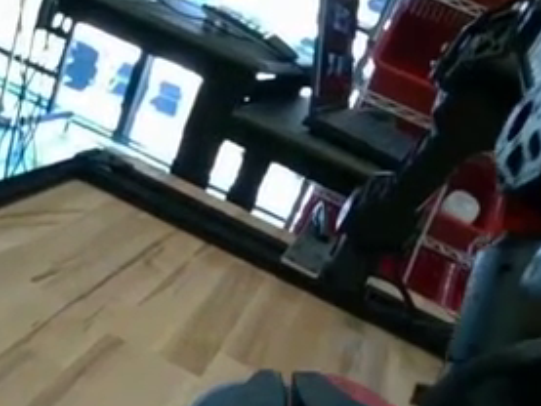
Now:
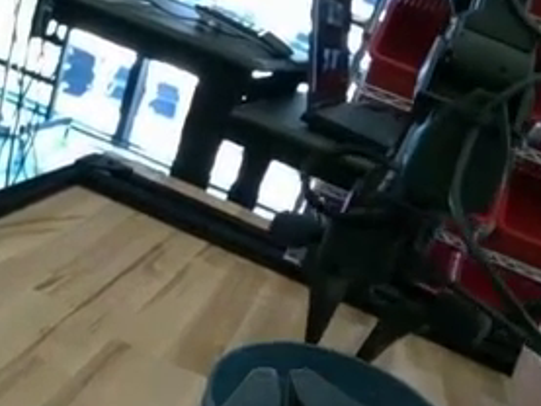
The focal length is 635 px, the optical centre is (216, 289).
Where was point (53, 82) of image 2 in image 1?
[56, 76]
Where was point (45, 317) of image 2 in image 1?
[41, 309]
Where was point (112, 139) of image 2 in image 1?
[112, 135]
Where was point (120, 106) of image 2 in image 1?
[121, 102]
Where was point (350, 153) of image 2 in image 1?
[352, 159]
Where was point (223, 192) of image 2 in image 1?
[222, 192]
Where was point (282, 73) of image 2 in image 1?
[286, 76]
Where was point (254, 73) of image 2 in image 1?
[258, 75]
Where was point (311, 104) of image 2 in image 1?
[313, 108]
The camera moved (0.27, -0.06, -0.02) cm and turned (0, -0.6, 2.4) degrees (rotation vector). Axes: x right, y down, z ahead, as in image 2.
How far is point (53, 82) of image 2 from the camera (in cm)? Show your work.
In image 1: (56, 76)
Lens distortion: small
With the camera's turn undone = (56, 76) rotated by (0, 0.6, -2.4) degrees = (54, 83)
Shift in x = 54 - 53 = 1 px, too small to triangulate
Depth: about 335.0 cm
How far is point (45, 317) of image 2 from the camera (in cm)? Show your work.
In image 1: (41, 309)
Lens distortion: small
With the camera's turn undone = (41, 309) rotated by (0, 0.6, -2.4) degrees = (49, 316)
Shift in x = 49 - 45 = 4 px, too small to triangulate
Depth: about 52.2 cm
